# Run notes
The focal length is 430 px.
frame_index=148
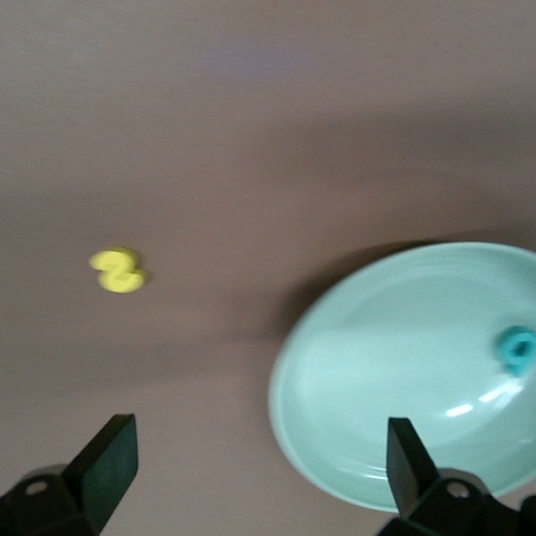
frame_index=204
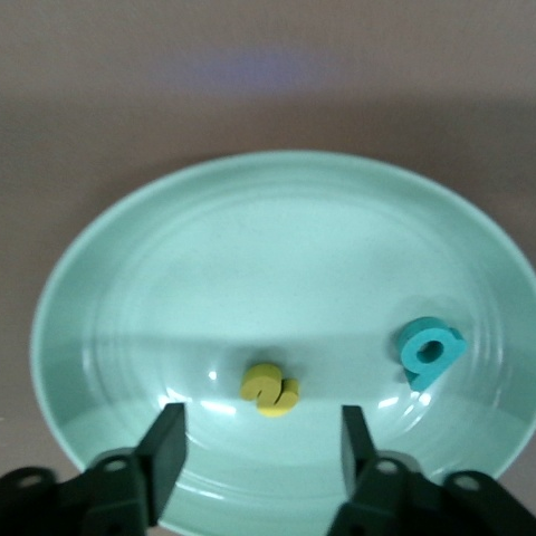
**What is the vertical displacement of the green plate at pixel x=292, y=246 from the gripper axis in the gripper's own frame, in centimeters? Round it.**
Up 7 centimeters

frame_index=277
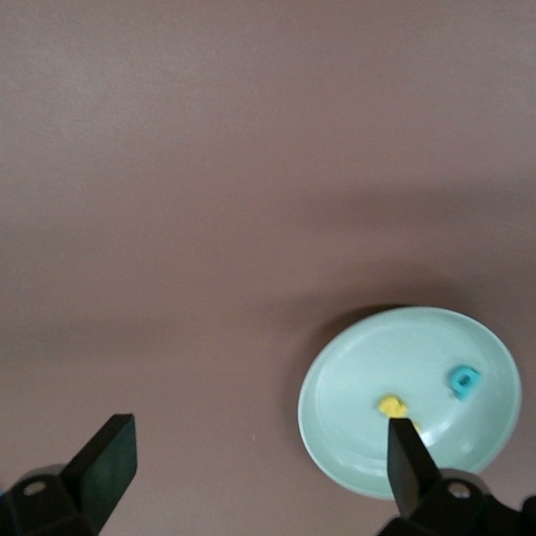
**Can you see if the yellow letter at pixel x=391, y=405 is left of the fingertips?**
No

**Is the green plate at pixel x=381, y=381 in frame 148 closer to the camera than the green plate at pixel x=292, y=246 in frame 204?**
No

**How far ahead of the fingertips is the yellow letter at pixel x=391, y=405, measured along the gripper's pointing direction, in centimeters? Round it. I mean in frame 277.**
23 centimeters

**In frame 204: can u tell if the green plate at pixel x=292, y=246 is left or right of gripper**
Right

